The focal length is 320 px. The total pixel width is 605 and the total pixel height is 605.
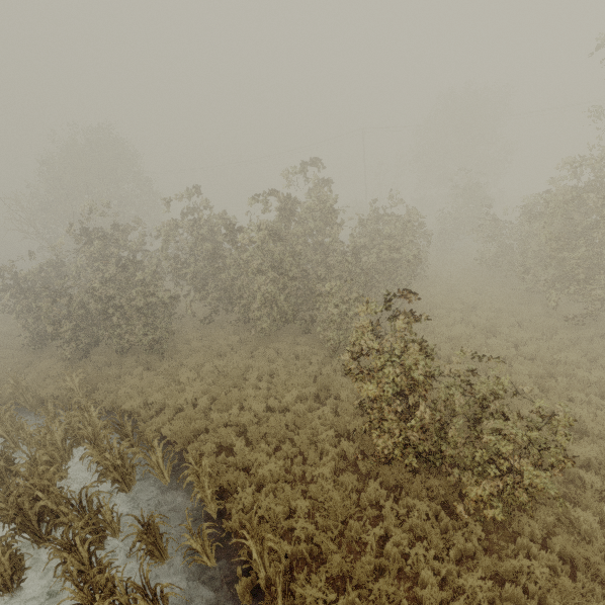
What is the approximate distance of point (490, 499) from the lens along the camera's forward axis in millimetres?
6230

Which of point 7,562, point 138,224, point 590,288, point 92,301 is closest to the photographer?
point 7,562

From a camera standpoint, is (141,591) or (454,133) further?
(454,133)

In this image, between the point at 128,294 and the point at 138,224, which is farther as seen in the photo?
the point at 138,224

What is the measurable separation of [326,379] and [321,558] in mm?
5187

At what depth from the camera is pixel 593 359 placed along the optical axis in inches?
445

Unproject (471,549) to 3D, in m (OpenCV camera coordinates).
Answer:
(3.17, 4.63, 6.20)

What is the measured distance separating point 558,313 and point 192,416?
596 inches

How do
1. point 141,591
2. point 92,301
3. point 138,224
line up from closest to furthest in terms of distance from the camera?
1. point 141,591
2. point 92,301
3. point 138,224

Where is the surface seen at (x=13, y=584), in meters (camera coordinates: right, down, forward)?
(-6.07, 5.91, 6.89)

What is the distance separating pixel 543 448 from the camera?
17.8 ft

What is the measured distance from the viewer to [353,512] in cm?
696

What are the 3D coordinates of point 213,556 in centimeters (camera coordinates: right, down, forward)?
(-179, 511, 662)

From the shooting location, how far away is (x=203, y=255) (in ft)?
56.0

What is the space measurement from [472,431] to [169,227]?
14.8 metres

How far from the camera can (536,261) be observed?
1503cm

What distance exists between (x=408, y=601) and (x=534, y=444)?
138 inches

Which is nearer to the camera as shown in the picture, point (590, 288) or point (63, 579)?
point (63, 579)

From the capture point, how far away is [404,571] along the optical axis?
6185 millimetres

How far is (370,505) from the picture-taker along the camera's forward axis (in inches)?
293

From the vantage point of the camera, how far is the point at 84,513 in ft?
23.1

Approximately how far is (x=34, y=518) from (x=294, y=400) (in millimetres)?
7075
